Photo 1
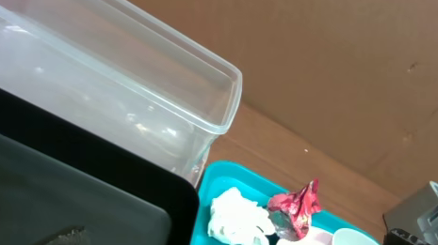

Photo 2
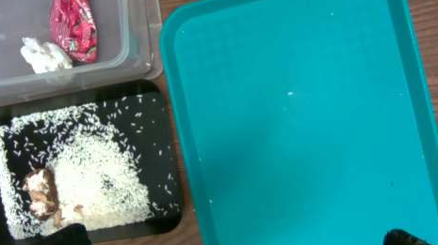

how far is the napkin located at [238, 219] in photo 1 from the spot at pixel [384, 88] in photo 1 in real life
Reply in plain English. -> ~0.416 meters
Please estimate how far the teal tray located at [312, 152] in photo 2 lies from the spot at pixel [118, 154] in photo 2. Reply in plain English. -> That's roughly 0.253 meters.
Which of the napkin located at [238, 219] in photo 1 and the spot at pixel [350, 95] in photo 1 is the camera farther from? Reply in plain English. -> The spot at pixel [350, 95] in photo 1 is the more distant one.
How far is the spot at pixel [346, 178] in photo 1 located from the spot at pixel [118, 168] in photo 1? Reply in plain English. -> Estimated: 0.461 meters.
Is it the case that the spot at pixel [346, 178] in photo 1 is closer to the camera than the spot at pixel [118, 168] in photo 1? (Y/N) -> N.
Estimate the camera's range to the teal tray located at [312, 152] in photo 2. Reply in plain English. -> Maybe 0.376 meters.
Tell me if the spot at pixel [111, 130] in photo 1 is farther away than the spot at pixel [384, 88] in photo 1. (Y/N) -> N.
